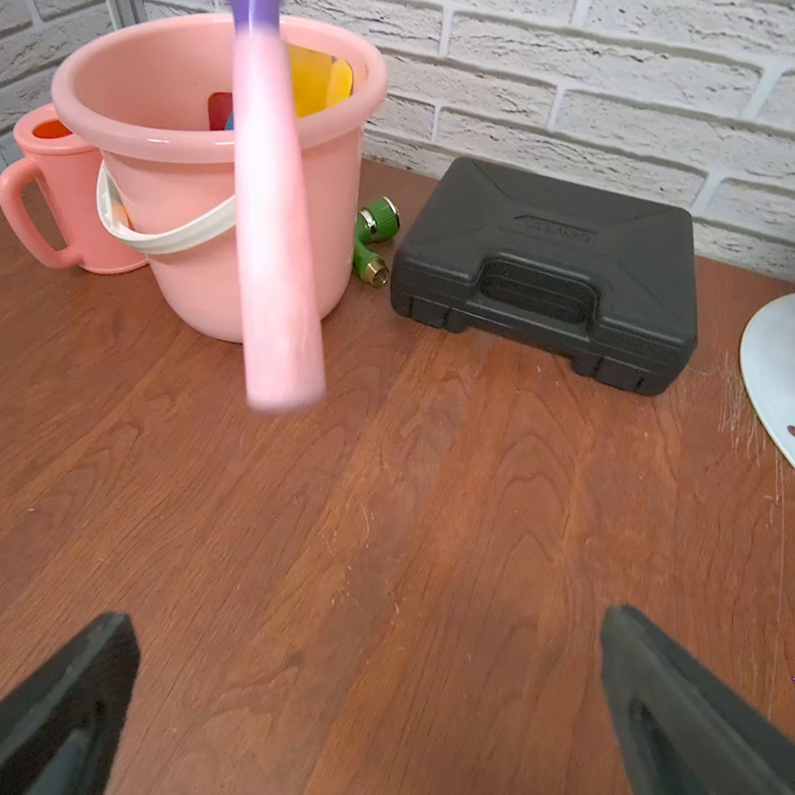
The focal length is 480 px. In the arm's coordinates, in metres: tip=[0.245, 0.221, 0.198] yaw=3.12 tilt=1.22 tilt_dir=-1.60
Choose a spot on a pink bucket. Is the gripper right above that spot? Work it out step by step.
Pink bucket: pixel (221, 245)
Going straight down, the gripper lands at: (369, 768)
Error right in the picture ≈ -0.104 m
Error up in the picture ≈ 0.251 m
Picture right, in the arm's axes = (cos(yaw), sin(yaw)) = (cos(3.12), sin(3.12)) = (-1.000, 0.022)
Picture up, in the arm's axes = (-sin(yaw), cos(yaw)) = (-0.022, -1.000)
Move = error right × picture right + error up × picture up = -0.104 × (-1.000, 0.022) + 0.251 × (-0.022, -1.000) = (0.098, -0.253) m
Target = tip + move = (0.245, 0.221) + (0.098, -0.253) = (0.343, -0.032) m
Length of the move = √(0.098² + (-0.253)²) = 0.271 m
Lined up (within 0.02 m)? 0.271 ≥ 0.02, so no
